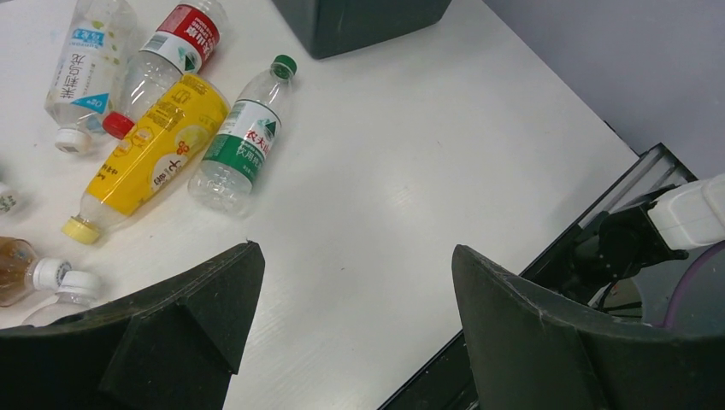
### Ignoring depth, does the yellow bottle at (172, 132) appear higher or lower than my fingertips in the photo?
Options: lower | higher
higher

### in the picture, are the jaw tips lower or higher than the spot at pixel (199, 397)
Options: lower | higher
higher

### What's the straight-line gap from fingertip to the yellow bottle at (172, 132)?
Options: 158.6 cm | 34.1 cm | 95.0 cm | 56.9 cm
34.1 cm

